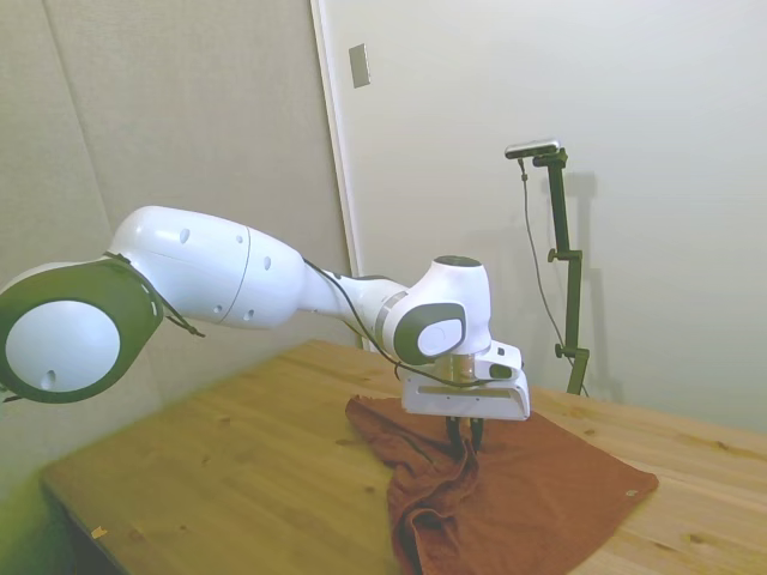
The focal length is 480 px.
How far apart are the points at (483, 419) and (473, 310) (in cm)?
19.5
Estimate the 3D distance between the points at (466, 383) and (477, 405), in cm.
4.7
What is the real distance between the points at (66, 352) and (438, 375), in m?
0.50
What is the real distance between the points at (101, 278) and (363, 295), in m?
0.37
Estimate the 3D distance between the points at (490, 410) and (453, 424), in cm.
6.9
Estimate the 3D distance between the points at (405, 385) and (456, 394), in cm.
7.9
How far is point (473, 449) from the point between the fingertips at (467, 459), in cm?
3.3
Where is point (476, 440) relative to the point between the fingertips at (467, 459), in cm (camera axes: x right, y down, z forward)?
0.8, -4.1, -3.0
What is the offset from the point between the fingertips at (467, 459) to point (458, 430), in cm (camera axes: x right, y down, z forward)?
-2.0, -5.5, -2.7
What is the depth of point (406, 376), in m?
0.74
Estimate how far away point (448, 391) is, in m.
0.73
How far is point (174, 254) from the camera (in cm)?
43.8
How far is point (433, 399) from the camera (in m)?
0.74
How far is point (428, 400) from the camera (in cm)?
74.7
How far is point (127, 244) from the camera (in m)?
0.43
